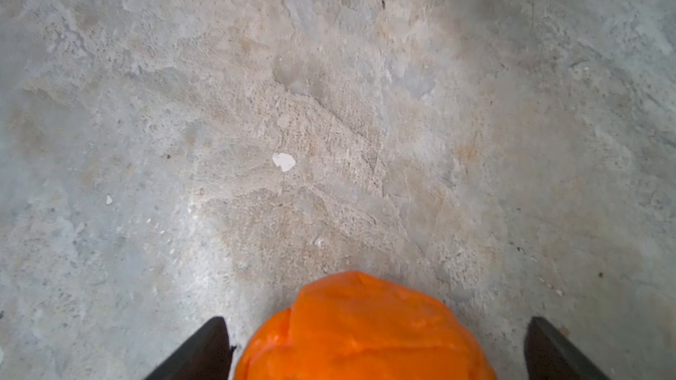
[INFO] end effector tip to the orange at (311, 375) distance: 3cm
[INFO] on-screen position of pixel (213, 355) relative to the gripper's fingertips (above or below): below
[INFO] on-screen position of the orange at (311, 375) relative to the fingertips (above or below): below
